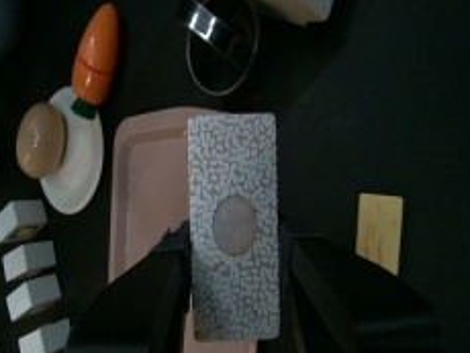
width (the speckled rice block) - 1.3 in
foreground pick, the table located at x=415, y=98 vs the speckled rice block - the speckled rice block
